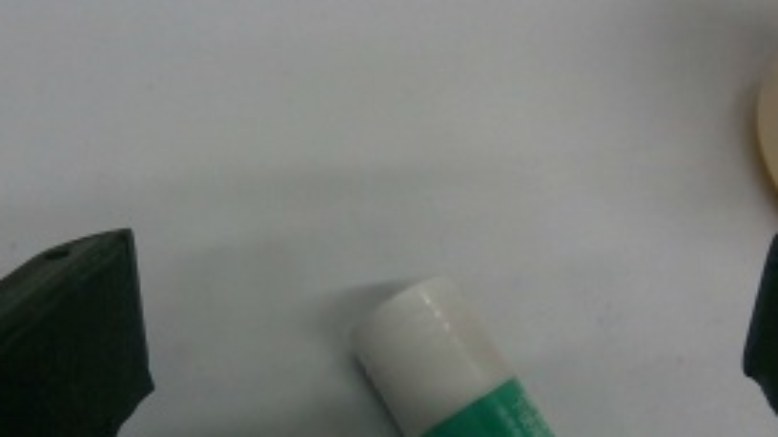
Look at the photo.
**Question:** In this picture, how far from the camera is the white cap located at (430, 358) in meters? Roughly is fine.
**Answer:** ~0.12 meters

**Question:** Does a 0.04 meters opening suffice to grasp the white cap located at (430, 358) across its width?
**Answer:** yes

